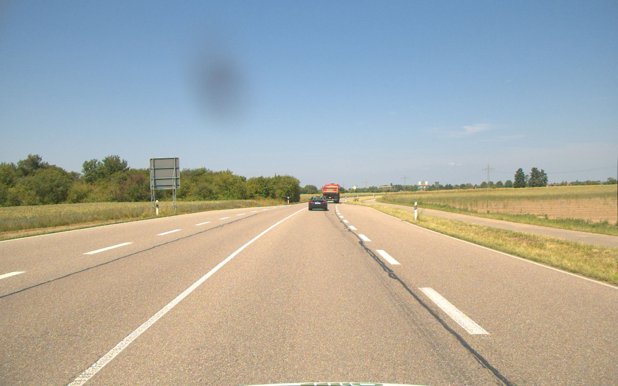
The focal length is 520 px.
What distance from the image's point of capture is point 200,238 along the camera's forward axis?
17.8 m

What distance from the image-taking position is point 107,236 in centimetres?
1817

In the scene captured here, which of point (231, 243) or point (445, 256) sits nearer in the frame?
point (445, 256)

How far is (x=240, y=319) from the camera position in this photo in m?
6.26

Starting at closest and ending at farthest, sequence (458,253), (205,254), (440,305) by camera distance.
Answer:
(440,305) → (205,254) → (458,253)

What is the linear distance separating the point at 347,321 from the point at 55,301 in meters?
4.20

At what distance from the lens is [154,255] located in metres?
12.8

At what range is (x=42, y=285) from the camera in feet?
28.0

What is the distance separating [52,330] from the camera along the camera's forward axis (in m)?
5.82

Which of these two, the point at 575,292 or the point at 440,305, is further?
the point at 575,292

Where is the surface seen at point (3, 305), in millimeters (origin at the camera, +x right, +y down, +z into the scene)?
(-4210, 1490, 7041)

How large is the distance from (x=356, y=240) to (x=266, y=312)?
437 inches

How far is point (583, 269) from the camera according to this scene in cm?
1096

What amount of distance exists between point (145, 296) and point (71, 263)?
4466mm

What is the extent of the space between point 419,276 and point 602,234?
548 inches

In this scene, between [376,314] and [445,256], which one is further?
[445,256]

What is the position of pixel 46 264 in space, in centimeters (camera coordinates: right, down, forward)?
(-567, 151, 1103)

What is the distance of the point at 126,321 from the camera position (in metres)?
6.23

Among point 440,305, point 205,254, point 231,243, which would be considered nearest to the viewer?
point 440,305

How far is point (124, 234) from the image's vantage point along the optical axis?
19263mm

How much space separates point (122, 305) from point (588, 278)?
8.56 meters

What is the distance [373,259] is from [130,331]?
7.52m

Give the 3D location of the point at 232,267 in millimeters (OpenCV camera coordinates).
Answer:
(-1705, 1539, 10840)
